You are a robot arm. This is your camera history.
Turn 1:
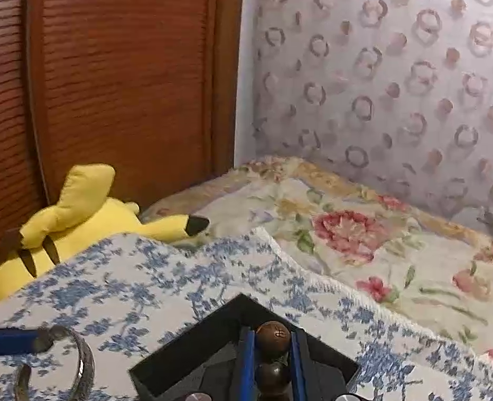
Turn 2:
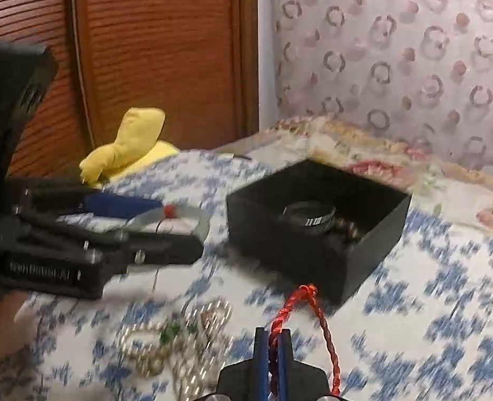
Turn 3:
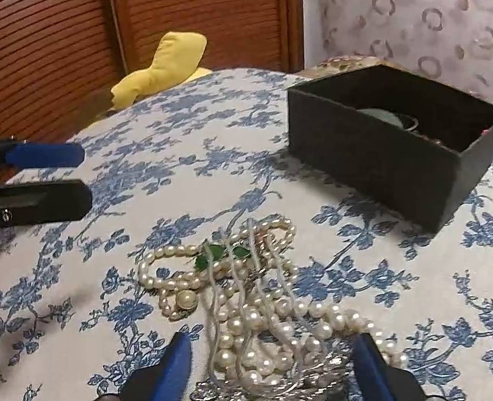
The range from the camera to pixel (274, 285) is 158 millimetres.
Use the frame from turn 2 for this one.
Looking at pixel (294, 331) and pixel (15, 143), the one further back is pixel (294, 331).
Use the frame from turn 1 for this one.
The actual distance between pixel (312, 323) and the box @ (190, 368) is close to 142 millimetres.
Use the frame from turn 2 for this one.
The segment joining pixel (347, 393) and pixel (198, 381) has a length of 98 millimetres.
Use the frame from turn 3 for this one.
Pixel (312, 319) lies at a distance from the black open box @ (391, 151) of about 105 millimetres.
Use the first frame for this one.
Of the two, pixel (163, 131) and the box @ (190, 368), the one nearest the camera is the box @ (190, 368).
